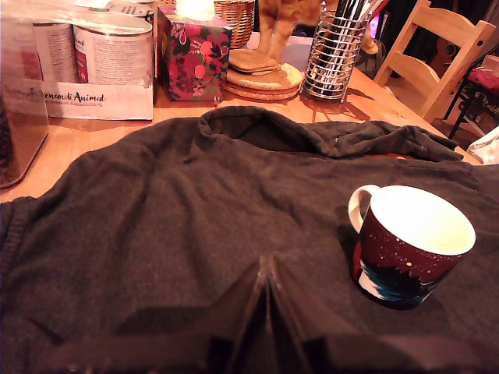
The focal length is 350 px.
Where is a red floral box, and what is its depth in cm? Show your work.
Location: (195, 60)
Endpoints: (192, 100), (194, 20)
Size in pixels = √((194 − 192)² + (100 − 20)²) = 80 px
True size ≈ 12.2 cm
Distance = focal length × true size ÷ size in pixels = 350 × 12.2 ÷ 80 = 53.4 cm
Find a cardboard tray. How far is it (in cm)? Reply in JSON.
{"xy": [93, 103], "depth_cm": 47.8}
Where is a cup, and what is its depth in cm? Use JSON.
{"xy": [409, 243], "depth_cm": 25.9}
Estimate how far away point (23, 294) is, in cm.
25.6
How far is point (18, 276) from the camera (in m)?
0.264
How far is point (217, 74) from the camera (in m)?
0.567
